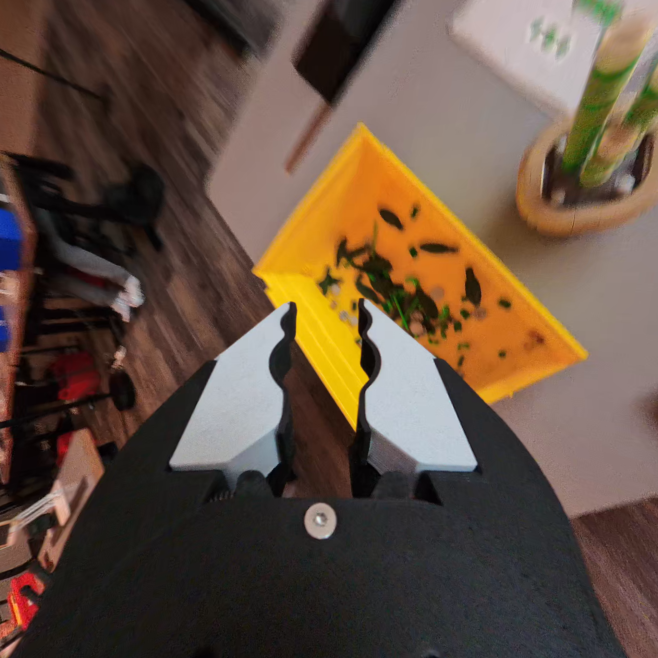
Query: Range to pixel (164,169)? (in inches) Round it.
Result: It's about 75 inches away.
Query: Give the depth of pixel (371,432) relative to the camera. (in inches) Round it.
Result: Close to 3 inches.
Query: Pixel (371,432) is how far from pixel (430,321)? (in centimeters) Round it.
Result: About 31 centimeters.
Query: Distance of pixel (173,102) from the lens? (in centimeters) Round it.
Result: It's about 176 centimeters away.
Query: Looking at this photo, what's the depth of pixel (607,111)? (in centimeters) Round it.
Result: About 15 centimeters.
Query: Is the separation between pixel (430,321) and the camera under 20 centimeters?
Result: nope
